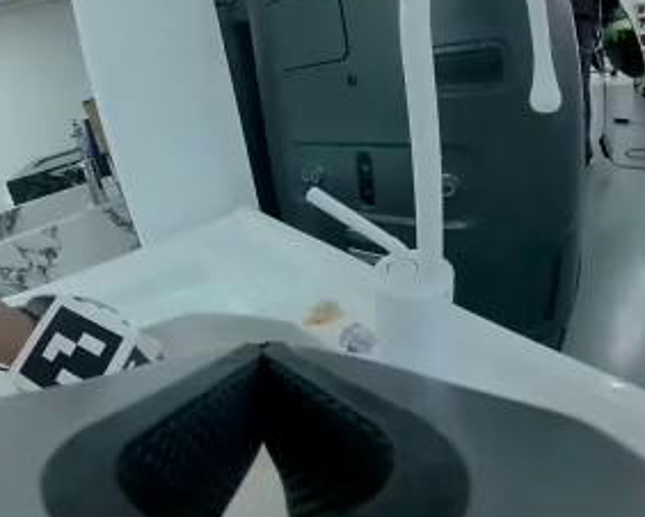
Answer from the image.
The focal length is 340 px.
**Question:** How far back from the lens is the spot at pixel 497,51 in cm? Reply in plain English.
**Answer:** From the lens, the spot at pixel 497,51 is about 34.8 centimeters away.

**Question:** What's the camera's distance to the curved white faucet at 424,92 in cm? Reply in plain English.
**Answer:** The camera sees the curved white faucet at 424,92 at a depth of 16.3 centimeters.

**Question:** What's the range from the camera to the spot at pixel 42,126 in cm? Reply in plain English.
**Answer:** The depth of the spot at pixel 42,126 is 255.9 centimeters.

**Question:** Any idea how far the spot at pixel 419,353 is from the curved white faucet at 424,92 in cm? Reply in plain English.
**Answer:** distance from the spot at pixel 419,353 to the curved white faucet at 424,92 is roughly 17.5 centimeters

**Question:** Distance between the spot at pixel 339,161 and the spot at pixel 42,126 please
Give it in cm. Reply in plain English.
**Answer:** The direct distance between the spot at pixel 339,161 and the spot at pixel 42,126 works out to 360.0 centimeters.

